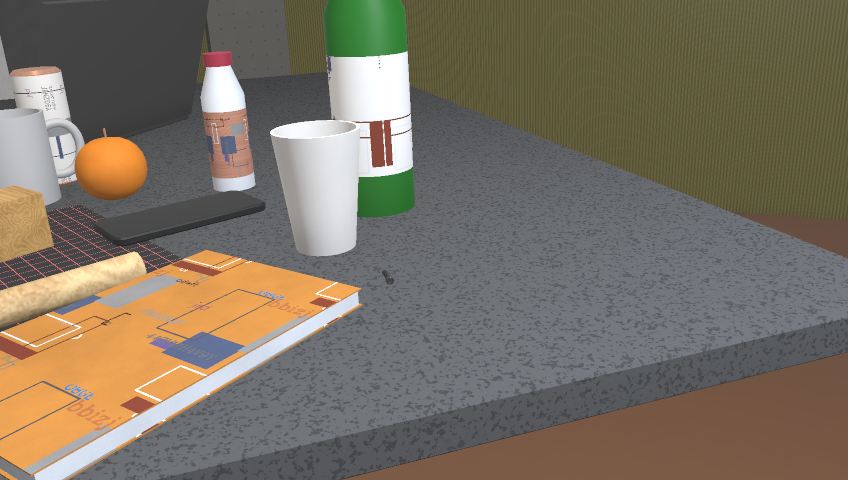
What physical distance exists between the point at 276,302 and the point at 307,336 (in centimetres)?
3.9

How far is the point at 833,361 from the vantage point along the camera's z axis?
2.156 m

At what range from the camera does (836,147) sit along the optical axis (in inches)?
125.76

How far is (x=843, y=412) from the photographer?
191.6cm

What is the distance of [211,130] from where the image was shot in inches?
31.56

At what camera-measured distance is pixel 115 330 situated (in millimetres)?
474

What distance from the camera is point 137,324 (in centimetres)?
48.1

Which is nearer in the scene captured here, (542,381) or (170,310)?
(542,381)

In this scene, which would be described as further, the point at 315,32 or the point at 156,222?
the point at 315,32

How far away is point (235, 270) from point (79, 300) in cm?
11.2

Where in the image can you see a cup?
(320, 183)

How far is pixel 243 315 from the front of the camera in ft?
1.597

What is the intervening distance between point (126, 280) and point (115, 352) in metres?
0.127

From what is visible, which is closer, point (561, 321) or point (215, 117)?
point (561, 321)

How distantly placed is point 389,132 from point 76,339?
33.3cm

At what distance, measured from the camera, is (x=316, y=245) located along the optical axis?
0.617 meters

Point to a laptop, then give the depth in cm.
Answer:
(124, 61), 105.9 cm

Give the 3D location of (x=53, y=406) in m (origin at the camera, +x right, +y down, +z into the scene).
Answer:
(-0.194, 0.087, 0.391)

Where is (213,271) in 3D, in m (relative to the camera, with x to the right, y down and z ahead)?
(-0.159, 0.024, 0.563)
